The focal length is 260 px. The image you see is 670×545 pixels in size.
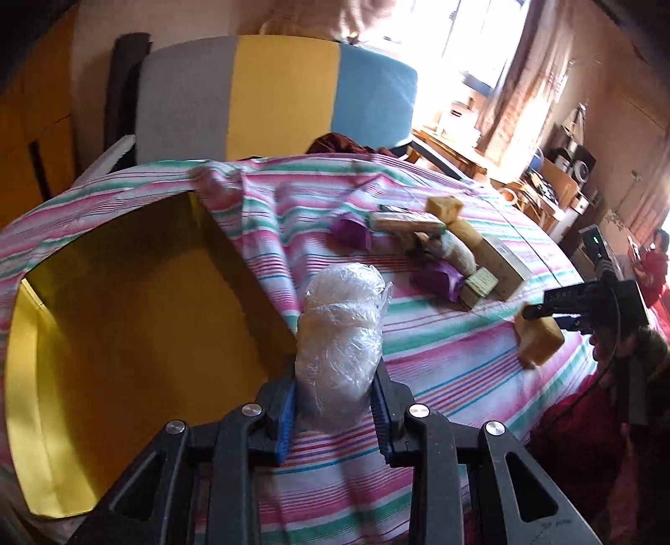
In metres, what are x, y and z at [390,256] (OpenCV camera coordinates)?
(0.076, -0.049, 0.332)

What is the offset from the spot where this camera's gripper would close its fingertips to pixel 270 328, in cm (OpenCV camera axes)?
(-5.1, -0.7, 7.4)

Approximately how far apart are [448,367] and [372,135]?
96.1cm

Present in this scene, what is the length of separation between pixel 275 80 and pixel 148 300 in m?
0.868

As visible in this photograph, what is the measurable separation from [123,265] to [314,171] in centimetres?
34.5

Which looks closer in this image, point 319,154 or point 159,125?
point 319,154

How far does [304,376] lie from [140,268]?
261mm

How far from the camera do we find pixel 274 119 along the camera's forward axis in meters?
0.749

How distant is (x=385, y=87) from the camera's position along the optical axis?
76.4 centimetres

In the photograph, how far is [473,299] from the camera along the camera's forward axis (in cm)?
28.9

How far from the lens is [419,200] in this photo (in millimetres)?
482

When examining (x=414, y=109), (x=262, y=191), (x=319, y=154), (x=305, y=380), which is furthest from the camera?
(x=414, y=109)

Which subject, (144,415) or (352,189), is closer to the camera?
(144,415)

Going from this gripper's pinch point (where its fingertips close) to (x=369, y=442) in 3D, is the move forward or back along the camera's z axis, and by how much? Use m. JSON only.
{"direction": "forward", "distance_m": 0.044}

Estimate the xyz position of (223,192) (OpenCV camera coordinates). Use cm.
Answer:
(-16.0, -14.8, 33.1)

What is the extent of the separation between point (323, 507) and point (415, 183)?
1.963 ft

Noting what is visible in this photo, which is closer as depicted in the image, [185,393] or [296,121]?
[185,393]

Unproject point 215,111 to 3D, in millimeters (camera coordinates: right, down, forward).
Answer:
(-412, -636, 660)

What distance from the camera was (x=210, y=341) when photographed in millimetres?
206

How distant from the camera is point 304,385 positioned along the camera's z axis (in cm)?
9.6

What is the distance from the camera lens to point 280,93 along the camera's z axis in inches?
27.12

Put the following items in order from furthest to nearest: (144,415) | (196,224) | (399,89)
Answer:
(399,89) → (196,224) → (144,415)

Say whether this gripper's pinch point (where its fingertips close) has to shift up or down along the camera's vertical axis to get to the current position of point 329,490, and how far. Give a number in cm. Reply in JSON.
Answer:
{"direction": "down", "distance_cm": 10.7}

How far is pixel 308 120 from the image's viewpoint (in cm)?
78.6

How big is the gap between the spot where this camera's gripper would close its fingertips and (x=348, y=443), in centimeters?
9.1

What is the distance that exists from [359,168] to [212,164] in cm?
27.3

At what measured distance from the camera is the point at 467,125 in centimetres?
97.7
